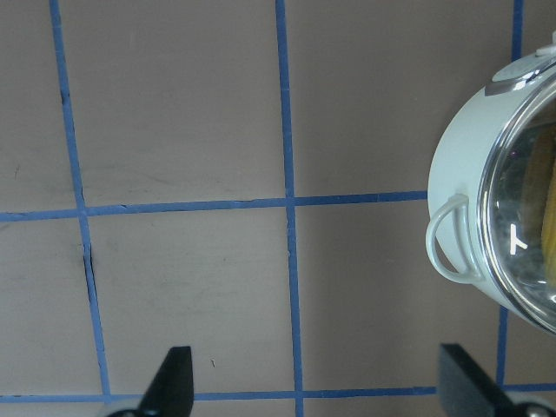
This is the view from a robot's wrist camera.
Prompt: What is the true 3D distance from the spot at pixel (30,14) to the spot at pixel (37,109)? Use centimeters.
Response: Around 9.9 cm.

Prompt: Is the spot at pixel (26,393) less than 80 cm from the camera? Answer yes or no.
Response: Yes.

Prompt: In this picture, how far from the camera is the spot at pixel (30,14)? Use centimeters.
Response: Around 42.5 cm.

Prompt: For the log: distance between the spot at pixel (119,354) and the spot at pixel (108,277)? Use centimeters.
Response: Around 9.8 cm.

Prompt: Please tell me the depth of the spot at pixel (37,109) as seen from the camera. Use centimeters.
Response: Around 44.3 cm.

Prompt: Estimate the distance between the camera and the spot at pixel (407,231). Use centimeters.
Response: Around 45.0 cm.

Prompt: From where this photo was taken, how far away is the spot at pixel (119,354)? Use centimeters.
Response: Around 49.1 cm.

